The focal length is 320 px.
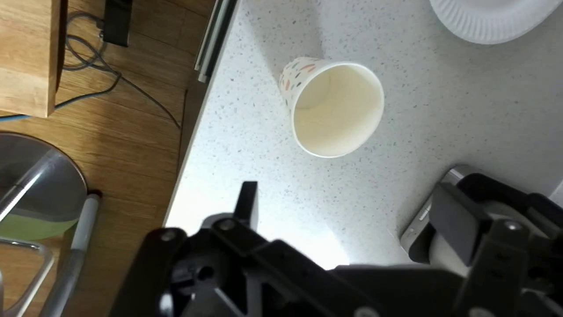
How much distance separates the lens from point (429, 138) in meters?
0.448

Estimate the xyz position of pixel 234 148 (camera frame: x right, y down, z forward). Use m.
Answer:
(-0.059, -0.014, 0.386)

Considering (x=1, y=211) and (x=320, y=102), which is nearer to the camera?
(x=320, y=102)

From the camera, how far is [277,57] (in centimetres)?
35.2

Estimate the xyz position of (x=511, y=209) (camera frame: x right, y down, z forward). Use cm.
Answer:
(32.1, 7.0, 45.8)

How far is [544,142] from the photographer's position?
0.502m

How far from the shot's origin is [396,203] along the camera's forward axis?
0.485 meters

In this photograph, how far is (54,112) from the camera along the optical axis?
44.13 inches

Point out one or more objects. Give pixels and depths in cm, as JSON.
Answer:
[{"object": "cup", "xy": [338, 110], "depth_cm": 35.0}]

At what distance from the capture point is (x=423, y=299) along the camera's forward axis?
0.279 feet

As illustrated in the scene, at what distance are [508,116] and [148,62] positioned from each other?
3.498ft

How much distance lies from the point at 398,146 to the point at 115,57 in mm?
1027

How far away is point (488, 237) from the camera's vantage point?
0.354 feet

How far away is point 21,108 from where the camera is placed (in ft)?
1.409

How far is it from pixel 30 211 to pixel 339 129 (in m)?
1.396

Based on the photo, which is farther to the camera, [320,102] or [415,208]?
[415,208]

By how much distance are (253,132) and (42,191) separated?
121.8 centimetres

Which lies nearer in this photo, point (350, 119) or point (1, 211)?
point (350, 119)
